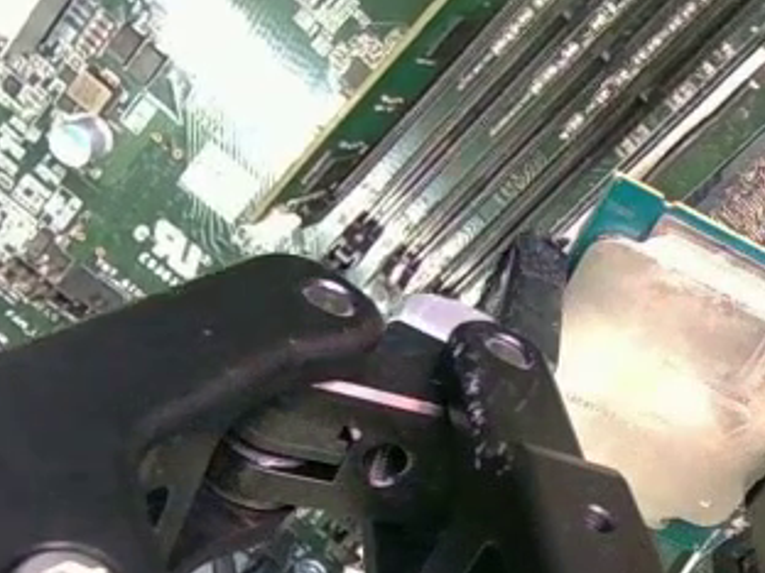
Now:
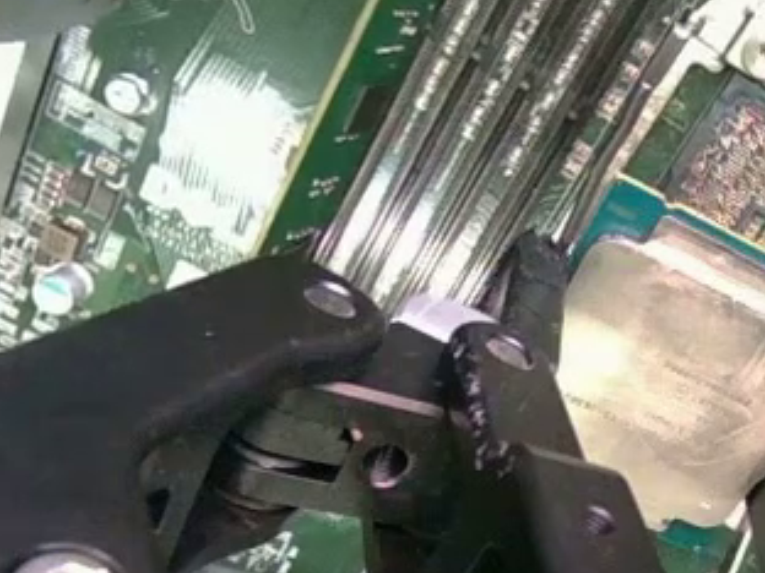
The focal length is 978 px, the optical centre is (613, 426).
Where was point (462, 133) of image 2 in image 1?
[530, 87]
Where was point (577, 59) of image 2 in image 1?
[659, 44]
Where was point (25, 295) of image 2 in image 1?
[38, 137]
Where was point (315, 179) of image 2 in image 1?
[384, 95]
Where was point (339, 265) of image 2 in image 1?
[370, 191]
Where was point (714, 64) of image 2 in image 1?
out of view
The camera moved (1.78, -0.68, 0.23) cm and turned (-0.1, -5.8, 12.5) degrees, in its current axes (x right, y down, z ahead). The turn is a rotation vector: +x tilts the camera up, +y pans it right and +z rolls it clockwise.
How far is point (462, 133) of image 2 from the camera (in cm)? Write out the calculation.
Match in image 1: (530, 87)
Lens distortion: small
Corrected for the turn = (530, 87) rotated by (0.1, 5.8, -12.5) degrees = (557, 103)
Shift in x = 557 - 462 = 95 px
Pixels from centre = 557 - 613 = -56 px
Depth = (focal length × move right - pixels from centre × move ahead) / shift = (978 × 1.78 - (-56) × 0.23) / 95 = (1740.84 - (-12.88)) / 95 = 1753.72 / 95 = 18.5 cm
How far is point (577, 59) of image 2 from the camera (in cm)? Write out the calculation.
Match in image 1: (659, 44)
Lens distortion: small
Corrected for the turn = (659, 44) rotated by (0.1, 5.8, -12.5) degrees = (673, 28)
Shift in x = 673 - 577 = 96 px
Pixels from centre = 673 - 613 = 60 px
Depth = (focal length × move right - pixels from centre × move ahead) / shift = (978 × 1.78 - 60 × 0.23) / 96 = (1740.84 - 13.8) / 96 = 1727.04 / 96 = 18.0 cm
